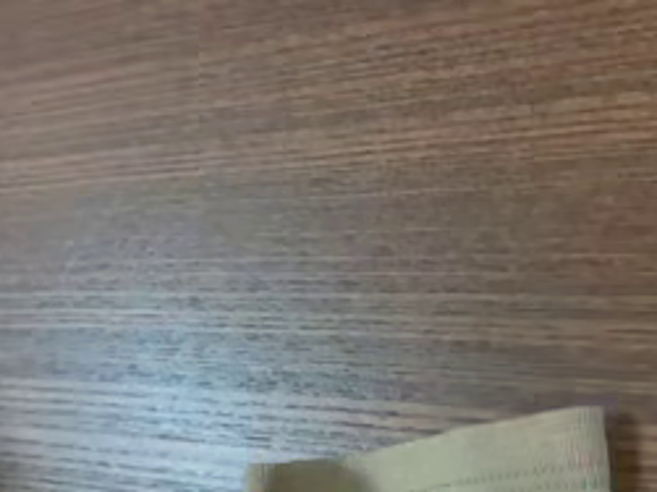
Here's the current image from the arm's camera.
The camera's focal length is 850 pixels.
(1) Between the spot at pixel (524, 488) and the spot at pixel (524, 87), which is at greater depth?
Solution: the spot at pixel (524, 87)
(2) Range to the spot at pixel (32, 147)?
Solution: roughly 25.2 centimeters
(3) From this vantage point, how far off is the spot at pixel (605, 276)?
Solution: roughly 16.1 centimeters
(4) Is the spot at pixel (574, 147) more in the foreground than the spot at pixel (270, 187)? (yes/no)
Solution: yes
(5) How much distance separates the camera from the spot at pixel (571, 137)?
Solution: roughly 17.5 centimeters
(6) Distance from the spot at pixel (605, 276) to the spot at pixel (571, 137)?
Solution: roughly 3.1 centimeters
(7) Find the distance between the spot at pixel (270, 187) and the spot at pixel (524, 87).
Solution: roughly 6.3 centimeters
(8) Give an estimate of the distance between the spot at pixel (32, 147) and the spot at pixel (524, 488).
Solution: roughly 17.3 centimeters
